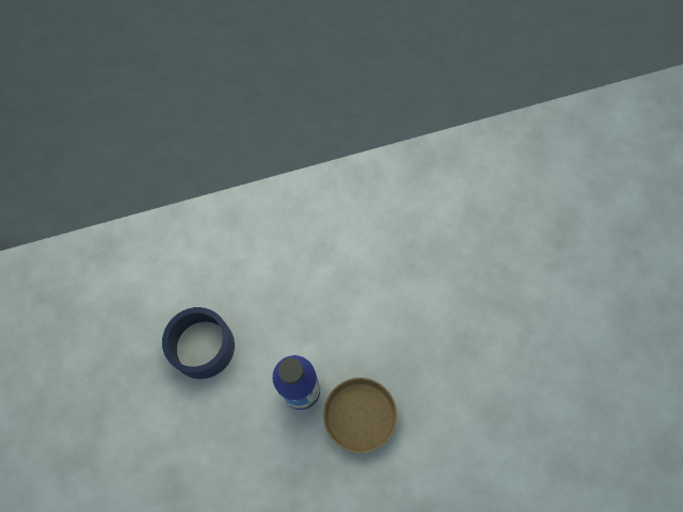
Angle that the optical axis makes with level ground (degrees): 69°
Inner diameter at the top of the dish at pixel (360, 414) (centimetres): 9.6 centimetres
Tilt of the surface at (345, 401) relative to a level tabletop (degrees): 0°
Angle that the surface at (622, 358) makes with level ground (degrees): 0°
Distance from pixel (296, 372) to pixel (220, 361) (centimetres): 15.8 centimetres
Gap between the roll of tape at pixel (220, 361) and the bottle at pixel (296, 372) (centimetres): 8.3 centimetres
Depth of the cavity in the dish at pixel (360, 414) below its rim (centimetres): 1.6 centimetres
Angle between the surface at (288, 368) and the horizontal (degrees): 0°
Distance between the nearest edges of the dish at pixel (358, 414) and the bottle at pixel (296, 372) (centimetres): 1.3 centimetres
